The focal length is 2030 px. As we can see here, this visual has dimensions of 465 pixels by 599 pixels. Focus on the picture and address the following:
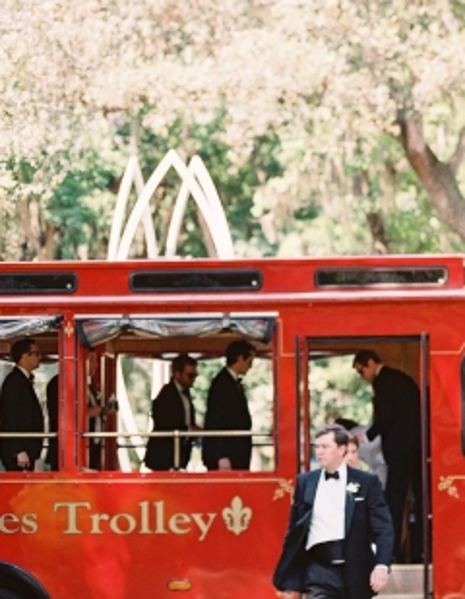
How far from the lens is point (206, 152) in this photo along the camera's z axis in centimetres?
4059

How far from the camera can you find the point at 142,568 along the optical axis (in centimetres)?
1495

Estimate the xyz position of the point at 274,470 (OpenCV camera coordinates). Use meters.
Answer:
(0.31, 1.25, 14.95)

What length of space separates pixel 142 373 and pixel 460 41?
52.0ft

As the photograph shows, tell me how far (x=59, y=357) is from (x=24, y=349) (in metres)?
0.34

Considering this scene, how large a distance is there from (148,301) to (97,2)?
15.6 metres

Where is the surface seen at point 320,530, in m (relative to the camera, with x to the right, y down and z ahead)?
(0.54, 1.42, 12.53)

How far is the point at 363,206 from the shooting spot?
34446 millimetres

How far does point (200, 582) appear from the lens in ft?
48.9

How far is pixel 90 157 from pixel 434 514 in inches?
993

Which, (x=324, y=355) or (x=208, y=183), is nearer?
(x=324, y=355)

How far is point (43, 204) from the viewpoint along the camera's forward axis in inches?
1484

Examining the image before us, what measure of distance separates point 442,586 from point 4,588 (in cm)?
323

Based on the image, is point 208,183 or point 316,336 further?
point 208,183

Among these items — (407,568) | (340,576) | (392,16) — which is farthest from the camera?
(392,16)

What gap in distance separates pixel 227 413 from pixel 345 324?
1.10 m

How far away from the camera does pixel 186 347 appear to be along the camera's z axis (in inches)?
611

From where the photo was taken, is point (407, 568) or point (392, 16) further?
point (392, 16)

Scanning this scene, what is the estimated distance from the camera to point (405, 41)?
27855 mm

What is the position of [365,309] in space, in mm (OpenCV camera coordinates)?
(983, 71, 15036)

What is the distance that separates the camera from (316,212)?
4203 centimetres

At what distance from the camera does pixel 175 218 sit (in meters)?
31.1

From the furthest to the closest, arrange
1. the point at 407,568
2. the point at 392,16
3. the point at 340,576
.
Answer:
1. the point at 392,16
2. the point at 407,568
3. the point at 340,576
